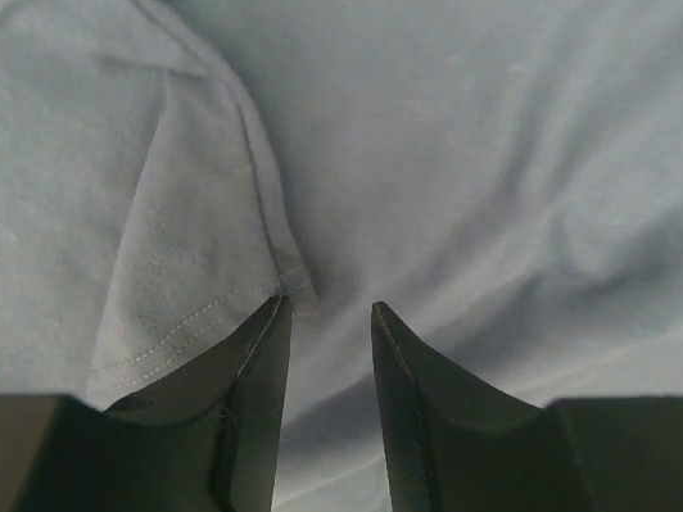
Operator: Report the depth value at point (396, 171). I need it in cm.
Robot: Its depth is about 14.1 centimeters.
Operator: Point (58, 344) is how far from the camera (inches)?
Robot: Depth: 6.3 inches.
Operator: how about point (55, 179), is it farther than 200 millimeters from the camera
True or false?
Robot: False.
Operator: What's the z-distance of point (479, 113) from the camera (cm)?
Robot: Close to 13.4 centimeters.
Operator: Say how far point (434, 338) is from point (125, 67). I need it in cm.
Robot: About 13.2 centimeters.
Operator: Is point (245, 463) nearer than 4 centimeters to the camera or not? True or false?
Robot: False.
